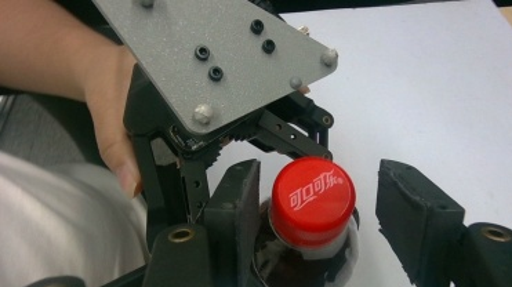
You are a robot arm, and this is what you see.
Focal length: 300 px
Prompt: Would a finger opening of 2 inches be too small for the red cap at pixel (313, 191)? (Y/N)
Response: N

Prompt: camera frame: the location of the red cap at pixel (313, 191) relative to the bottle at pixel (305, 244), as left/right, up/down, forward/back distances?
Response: 0.1 inches right, 0.8 inches up and 0.1 inches back

